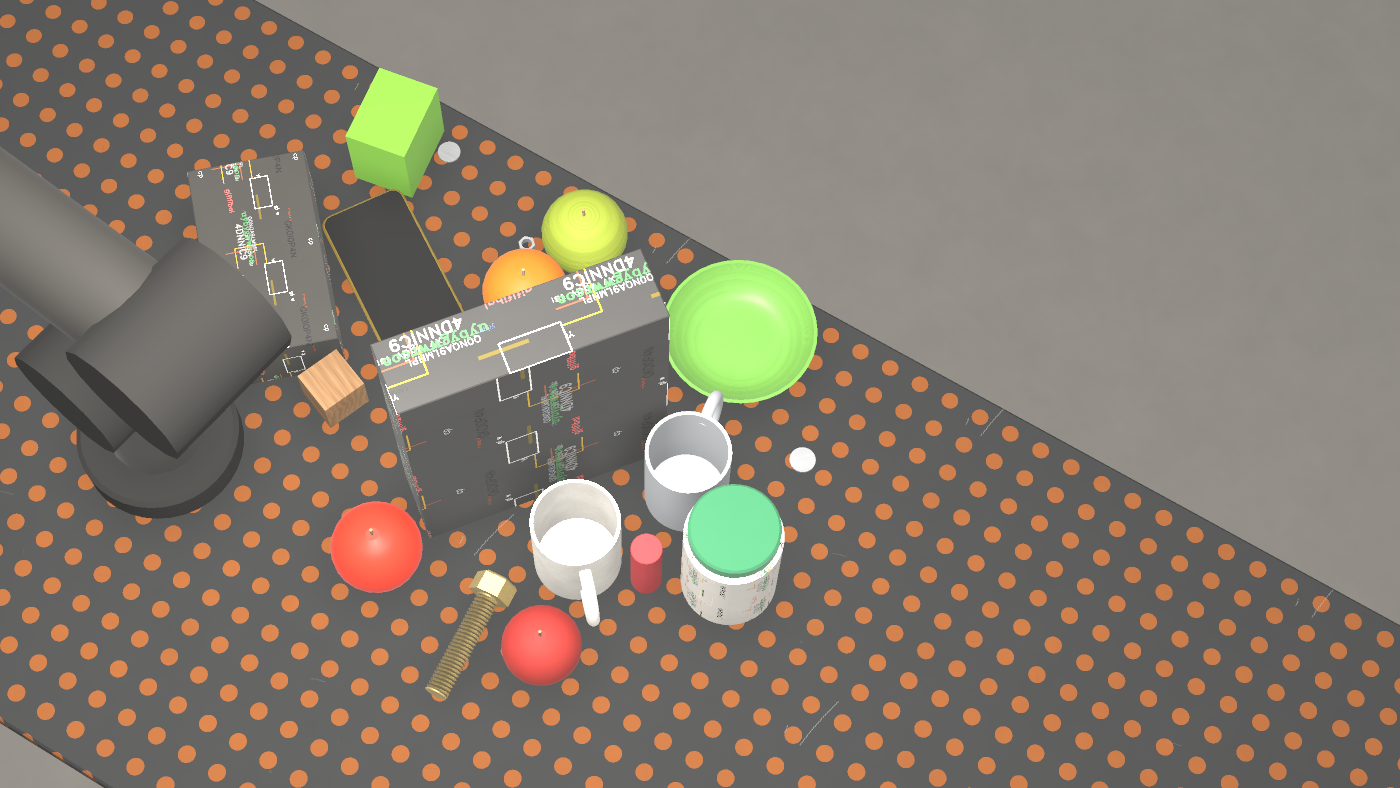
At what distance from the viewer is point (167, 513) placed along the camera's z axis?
1.911 metres

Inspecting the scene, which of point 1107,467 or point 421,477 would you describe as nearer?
point 421,477

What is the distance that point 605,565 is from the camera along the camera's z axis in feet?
6.074

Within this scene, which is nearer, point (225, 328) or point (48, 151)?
point (225, 328)

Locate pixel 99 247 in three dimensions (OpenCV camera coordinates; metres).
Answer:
(-0.400, -0.098, 1.560)

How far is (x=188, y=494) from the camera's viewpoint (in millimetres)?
1897

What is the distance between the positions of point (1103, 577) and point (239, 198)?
78.6cm

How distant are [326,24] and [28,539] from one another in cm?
119.9

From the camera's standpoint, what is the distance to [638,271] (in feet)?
5.601

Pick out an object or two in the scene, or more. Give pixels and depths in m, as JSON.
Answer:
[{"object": "jar", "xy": [731, 554], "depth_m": 1.782}, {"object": "bowl", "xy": [741, 331], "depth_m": 1.995}]

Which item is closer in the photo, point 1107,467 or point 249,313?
point 249,313

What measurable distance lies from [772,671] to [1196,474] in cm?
102.9

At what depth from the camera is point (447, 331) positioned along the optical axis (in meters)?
1.686

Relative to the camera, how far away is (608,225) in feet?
6.445

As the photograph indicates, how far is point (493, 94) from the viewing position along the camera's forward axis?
2927 mm

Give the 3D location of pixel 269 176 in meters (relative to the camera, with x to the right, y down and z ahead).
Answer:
(-0.363, -0.184, 1.975)

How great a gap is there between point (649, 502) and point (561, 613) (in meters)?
0.126

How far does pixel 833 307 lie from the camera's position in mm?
2831
